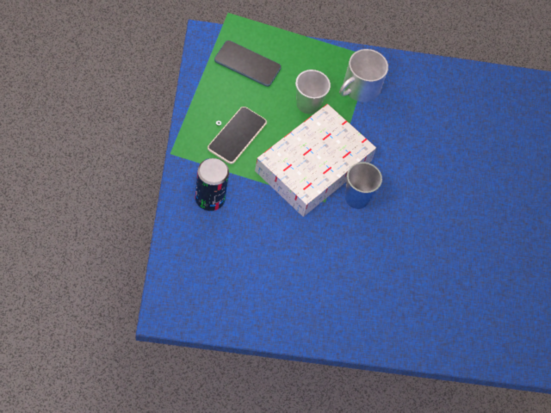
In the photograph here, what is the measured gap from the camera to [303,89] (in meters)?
2.633

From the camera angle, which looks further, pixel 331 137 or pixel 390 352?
pixel 331 137

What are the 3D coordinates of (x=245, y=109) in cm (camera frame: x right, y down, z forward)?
(-6.8, -22.2, 260.5)

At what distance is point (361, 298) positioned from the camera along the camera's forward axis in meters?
2.412

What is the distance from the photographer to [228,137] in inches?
100.91

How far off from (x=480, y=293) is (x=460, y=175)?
0.295 metres

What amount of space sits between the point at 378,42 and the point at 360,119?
0.945 meters

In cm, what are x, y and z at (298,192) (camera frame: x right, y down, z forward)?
(4.9, -3.1, 245.7)

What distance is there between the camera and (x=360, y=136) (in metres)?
2.545

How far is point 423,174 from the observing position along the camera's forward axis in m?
2.583

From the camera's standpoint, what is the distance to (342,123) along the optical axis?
8.388 ft

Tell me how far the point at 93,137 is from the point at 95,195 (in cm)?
19.2

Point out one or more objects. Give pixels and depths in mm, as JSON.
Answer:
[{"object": "mug", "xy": [364, 76], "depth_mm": 2694}]

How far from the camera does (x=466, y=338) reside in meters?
2.394

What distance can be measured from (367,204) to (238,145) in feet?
1.044

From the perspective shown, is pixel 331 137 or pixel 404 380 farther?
pixel 404 380

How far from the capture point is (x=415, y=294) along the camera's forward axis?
2431 millimetres

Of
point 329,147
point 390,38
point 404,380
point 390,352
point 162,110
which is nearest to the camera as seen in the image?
point 390,352
